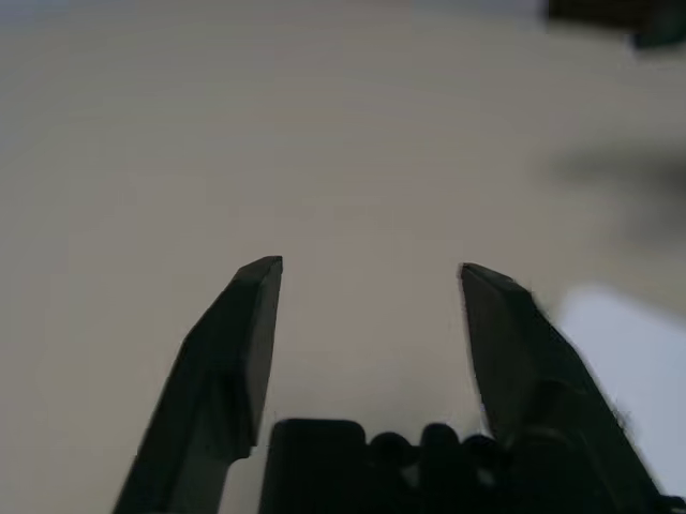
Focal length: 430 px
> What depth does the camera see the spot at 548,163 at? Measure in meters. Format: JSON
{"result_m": 0.379}
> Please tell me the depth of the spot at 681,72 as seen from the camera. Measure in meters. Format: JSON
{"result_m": 0.518}
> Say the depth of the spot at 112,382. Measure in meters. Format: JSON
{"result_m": 0.234}
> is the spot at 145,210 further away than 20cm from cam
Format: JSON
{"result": true}
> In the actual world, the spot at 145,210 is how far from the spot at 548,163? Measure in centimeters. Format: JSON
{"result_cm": 35.6}
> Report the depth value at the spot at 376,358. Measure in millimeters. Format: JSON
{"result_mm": 239}
